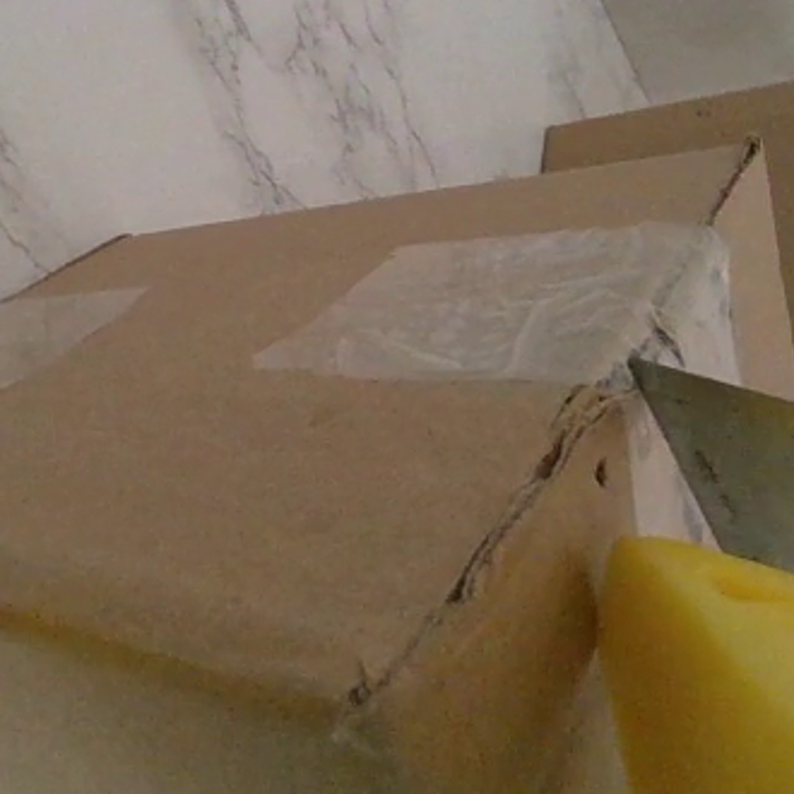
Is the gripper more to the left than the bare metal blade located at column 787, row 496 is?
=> Yep.
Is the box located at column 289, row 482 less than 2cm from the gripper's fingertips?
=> Yep.
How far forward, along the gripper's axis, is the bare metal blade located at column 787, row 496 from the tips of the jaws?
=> 0.6cm.
